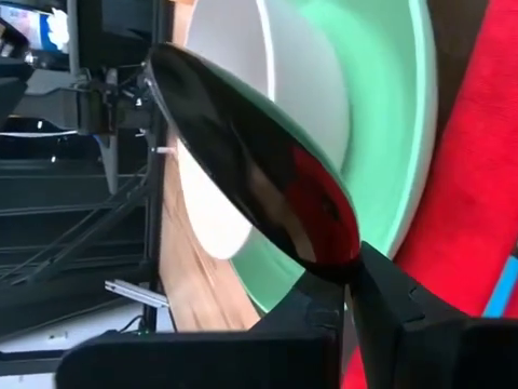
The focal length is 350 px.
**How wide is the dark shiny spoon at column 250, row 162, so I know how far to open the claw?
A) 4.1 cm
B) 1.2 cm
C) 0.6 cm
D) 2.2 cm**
D) 2.2 cm

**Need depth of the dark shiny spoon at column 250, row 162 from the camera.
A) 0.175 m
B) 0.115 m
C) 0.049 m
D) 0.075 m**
D) 0.075 m

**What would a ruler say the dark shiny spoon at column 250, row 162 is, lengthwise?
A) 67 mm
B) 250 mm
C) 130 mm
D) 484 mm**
A) 67 mm

